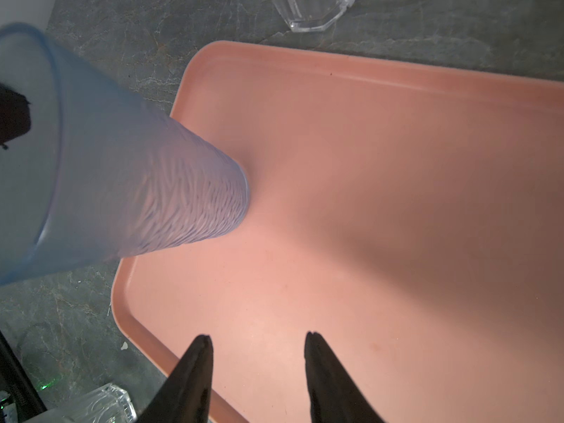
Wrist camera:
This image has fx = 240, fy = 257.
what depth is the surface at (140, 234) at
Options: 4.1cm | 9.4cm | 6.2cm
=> 9.4cm
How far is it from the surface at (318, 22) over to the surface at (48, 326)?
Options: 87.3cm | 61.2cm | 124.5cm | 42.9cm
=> 42.9cm
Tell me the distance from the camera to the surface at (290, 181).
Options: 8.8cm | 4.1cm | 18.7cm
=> 18.7cm
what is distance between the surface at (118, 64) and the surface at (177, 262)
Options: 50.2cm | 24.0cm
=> 24.0cm
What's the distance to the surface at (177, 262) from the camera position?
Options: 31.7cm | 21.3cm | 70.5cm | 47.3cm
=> 21.3cm
